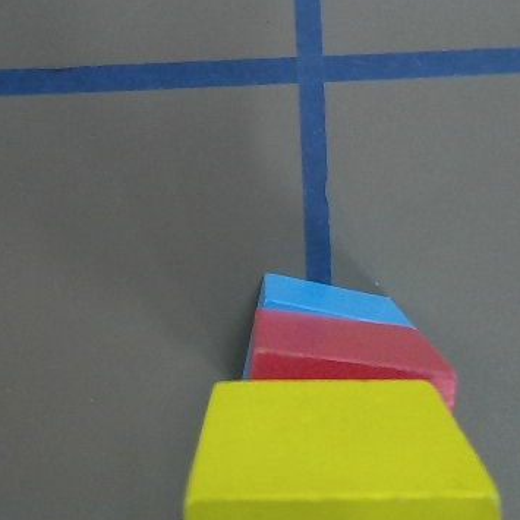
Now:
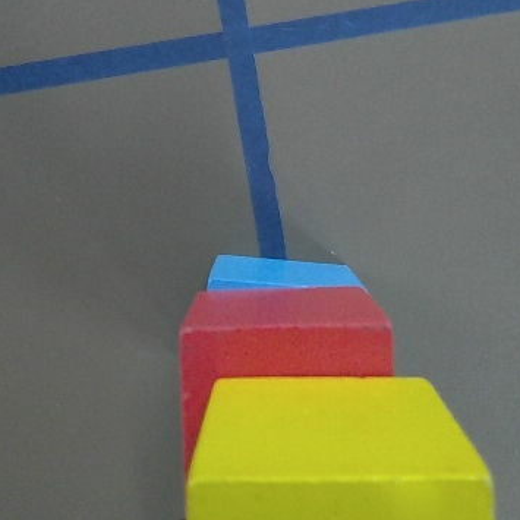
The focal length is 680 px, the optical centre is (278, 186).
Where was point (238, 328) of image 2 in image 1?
[307, 357]
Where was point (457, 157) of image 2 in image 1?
[509, 205]
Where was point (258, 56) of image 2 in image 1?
[328, 85]
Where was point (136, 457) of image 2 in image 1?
[162, 461]
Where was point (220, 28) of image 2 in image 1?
[294, 53]
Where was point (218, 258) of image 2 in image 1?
[266, 277]
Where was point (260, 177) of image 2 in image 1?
[315, 203]
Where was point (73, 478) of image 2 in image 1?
[98, 473]
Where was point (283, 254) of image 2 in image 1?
[328, 279]
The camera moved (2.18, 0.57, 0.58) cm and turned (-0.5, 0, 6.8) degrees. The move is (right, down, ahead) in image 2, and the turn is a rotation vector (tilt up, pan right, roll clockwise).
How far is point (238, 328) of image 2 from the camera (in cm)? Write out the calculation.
Same point in image 1: (307, 357)
Lens distortion: small
With the camera's turn undone = (307, 357) rotated by (0.5, 0, -6.8) degrees = (327, 346)
Disparity in x = 327 - 238 = 89 px
Pixels from centre = 327 - 278 = 49 px
Depth = (focal length * move right - pixels from centre * move ahead) / disparity = (680 * 2.18 - 49 * 0.58) / 89 = (1482.4 - 28.42) / 89 = 1453.98 / 89 = 16.3 cm
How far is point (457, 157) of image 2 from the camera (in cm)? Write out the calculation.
Same point in image 1: (509, 205)
Lens distortion: small
With the camera's turn undone = (509, 205) rotated by (0.5, 0, -6.8) degrees = (509, 172)
Disparity in x = 509 - 457 = 52 px
Pixels from centre = 509 - 278 = 231 px
Depth = (focal length * move right - pixels from centre * move ahead) / disparity = (680 * 2.18 - 231 * 0.58) / 52 = (1482.4 - 133.98) / 52 = 1348.42 / 52 = 25.9 cm
